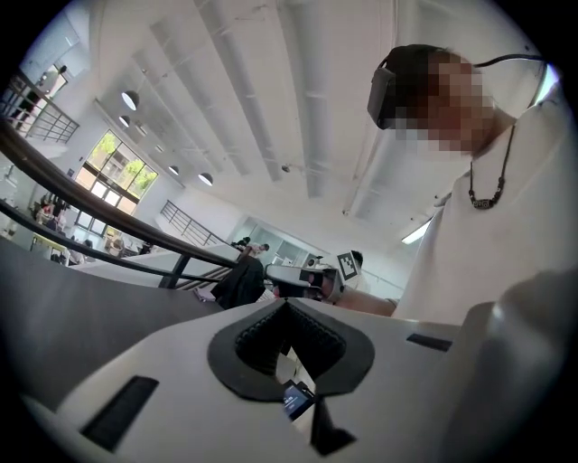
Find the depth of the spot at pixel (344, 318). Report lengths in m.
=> 0.068 metres.
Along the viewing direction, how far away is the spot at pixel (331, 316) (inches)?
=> 2.8 inches.
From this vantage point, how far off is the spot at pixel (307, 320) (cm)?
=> 7.6 centimetres.
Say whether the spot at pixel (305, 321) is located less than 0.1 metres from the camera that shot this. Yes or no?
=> Yes.
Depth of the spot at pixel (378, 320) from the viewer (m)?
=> 0.061 metres.
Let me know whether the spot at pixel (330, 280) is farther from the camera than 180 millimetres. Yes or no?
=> Yes.
